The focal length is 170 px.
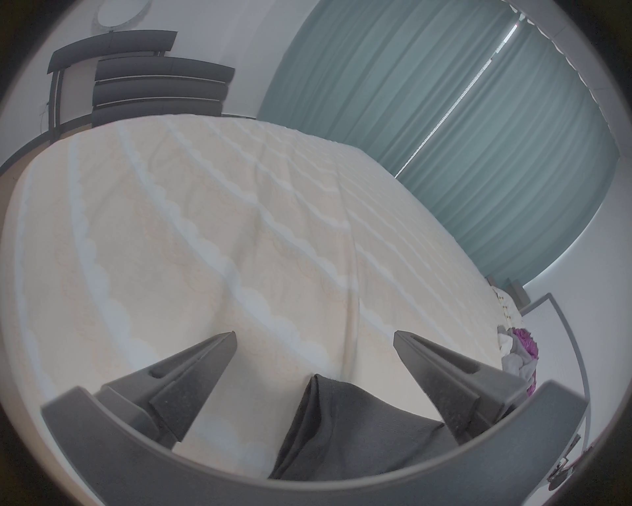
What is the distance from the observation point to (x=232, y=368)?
0.08 metres

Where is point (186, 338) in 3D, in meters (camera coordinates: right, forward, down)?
(-0.073, 0.077, 0.049)

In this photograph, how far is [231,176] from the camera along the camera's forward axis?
0.19 meters

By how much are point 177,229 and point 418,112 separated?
1661mm

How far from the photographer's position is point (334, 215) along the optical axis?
0.24m

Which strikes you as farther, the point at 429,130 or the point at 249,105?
the point at 249,105

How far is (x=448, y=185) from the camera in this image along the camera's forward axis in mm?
1102

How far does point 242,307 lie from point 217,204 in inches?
4.09

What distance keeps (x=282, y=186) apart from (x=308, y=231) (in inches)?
3.31

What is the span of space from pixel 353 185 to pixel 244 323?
370 millimetres

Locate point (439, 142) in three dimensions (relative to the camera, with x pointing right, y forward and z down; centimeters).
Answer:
(97.1, 99.7, -85.8)

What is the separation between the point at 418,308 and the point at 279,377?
0.21 m

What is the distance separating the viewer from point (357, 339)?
0.450 ft

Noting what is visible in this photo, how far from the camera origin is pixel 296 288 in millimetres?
139

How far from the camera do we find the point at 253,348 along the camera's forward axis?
0.314 feet

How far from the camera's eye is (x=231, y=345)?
85mm

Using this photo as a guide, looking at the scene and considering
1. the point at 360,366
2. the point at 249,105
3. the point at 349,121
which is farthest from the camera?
the point at 249,105

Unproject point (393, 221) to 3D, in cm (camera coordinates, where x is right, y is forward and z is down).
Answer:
(18.2, 37.3, -7.4)

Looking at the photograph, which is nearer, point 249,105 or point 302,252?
point 302,252

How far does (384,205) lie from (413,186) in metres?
1.15

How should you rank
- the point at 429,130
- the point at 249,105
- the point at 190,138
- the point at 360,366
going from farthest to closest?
the point at 249,105 → the point at 429,130 → the point at 190,138 → the point at 360,366

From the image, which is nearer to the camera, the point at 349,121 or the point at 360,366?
the point at 360,366

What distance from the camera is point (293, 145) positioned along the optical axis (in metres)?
0.37
